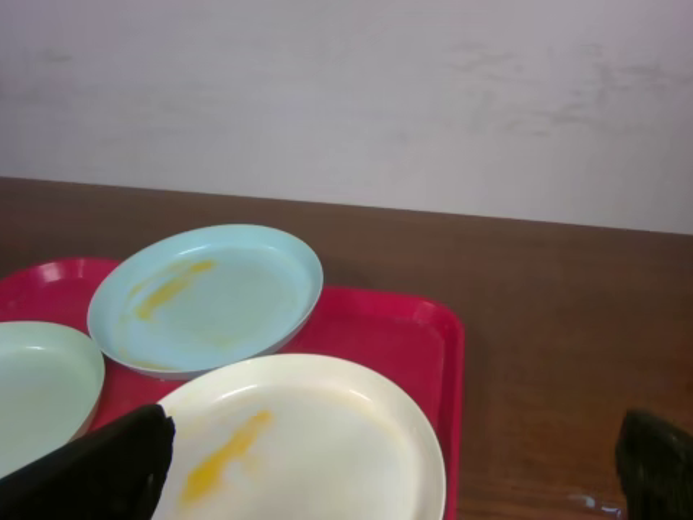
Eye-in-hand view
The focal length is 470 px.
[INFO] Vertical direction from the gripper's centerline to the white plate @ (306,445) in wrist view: Down
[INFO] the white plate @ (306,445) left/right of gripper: Left
